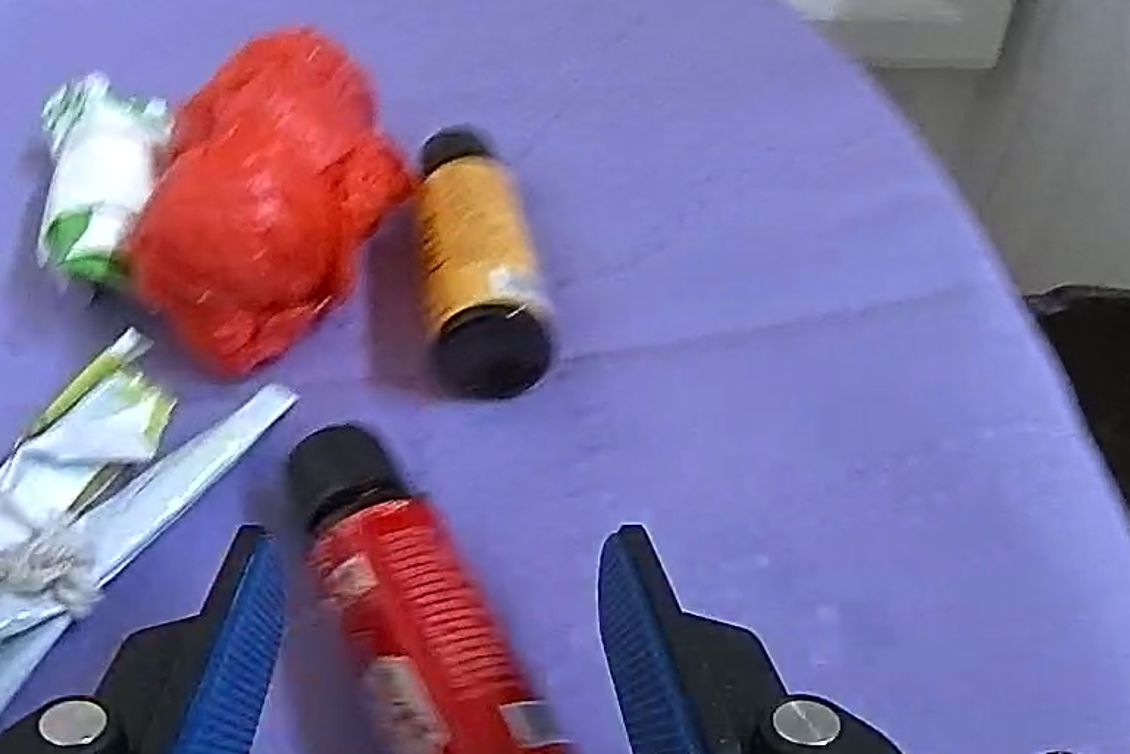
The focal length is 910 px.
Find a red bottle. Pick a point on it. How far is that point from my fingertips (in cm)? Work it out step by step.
Where the fingertips would meet: at (451, 576), depth ≈ 12.9 cm
Red bottle: at (478, 748), depth ≈ 10.6 cm
Forward = object depth - fingertip depth = 10.6 - 12.9 = -2.3 cm
Right of the fingertips ≈ 0.3 cm
Down from the fingertips ≈ 1.7 cm
Straight-line distance = √(forward² + right² + down²) = √((-2.3)² + 0.3² + 1.7²) = 2.9 cm
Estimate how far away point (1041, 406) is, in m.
0.159
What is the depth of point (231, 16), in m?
0.301
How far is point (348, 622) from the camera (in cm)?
12.6
